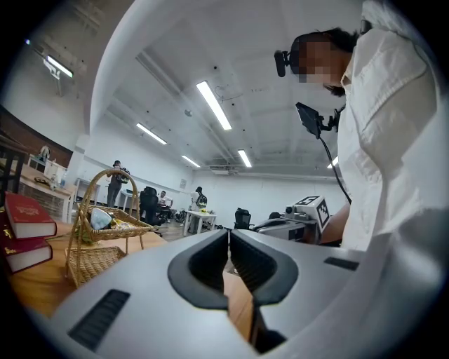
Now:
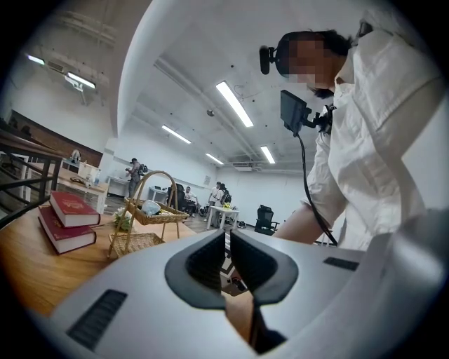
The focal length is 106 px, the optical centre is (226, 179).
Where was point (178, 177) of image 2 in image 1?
[152, 180]
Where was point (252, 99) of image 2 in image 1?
[231, 102]
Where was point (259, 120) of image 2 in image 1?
[237, 124]
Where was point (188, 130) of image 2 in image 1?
[164, 130]
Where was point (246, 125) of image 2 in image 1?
[224, 127]
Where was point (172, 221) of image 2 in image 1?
[131, 235]
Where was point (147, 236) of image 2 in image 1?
[110, 251]
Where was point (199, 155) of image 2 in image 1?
[175, 157]
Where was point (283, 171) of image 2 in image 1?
[259, 174]
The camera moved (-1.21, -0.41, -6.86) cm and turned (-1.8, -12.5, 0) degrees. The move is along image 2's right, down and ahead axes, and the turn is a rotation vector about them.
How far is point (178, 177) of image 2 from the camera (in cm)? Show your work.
Same point in image 1: (152, 180)
Lens distortion: too large to triangulate
Depth by eye ≈ 512.0 cm
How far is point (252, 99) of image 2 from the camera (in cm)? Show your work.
Same point in image 1: (231, 102)
Lens distortion: too large to triangulate
Depth by eye ≈ 243.5 cm
